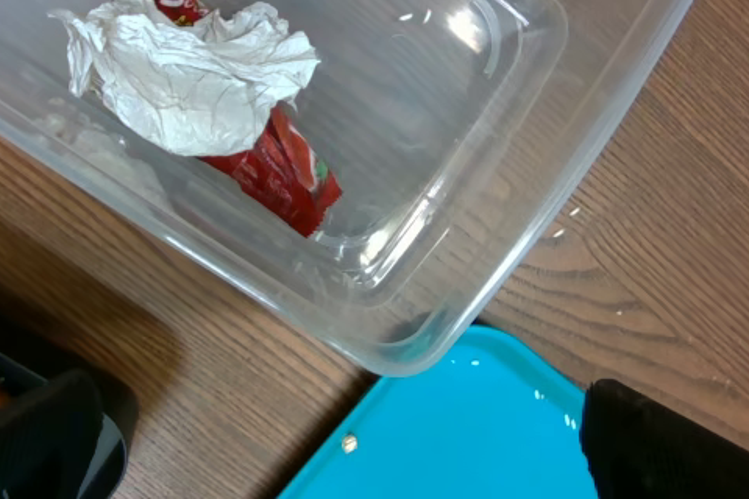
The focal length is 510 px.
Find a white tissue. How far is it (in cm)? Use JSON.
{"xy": [194, 83], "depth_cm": 19.9}
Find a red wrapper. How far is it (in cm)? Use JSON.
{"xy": [281, 173], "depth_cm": 22.7}
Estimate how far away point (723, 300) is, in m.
0.290
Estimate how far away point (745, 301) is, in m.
0.291
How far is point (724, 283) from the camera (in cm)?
28.9
